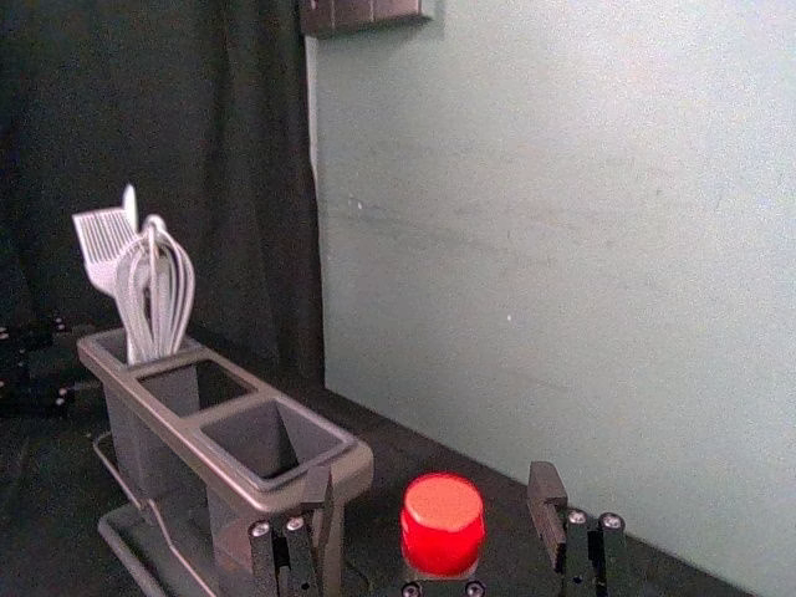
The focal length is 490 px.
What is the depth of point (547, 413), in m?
0.76
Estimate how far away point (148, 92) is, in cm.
78.8
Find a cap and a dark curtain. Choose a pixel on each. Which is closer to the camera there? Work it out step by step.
Cap: pixel (444, 520), depth ≈ 17.1 cm
Dark curtain: pixel (151, 124), depth ≈ 80.4 cm
Comparison: 17.1 < 80.4
Closer to the camera: cap
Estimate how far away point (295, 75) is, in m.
0.89
